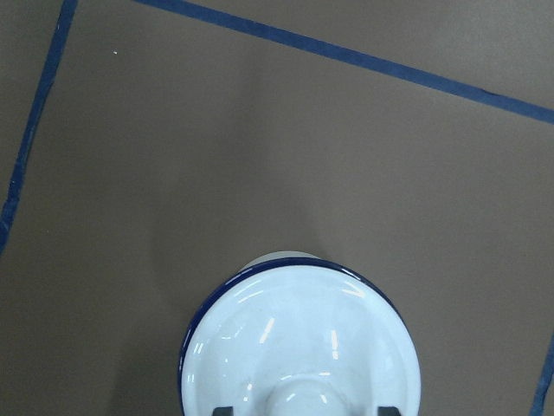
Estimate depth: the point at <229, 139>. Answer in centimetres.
28.1 cm

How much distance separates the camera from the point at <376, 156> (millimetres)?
282 mm

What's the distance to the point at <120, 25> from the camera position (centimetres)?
28.1 cm

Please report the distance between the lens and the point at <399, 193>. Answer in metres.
0.282 m

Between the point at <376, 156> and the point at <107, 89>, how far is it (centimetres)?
19.3 cm

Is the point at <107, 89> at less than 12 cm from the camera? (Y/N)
N

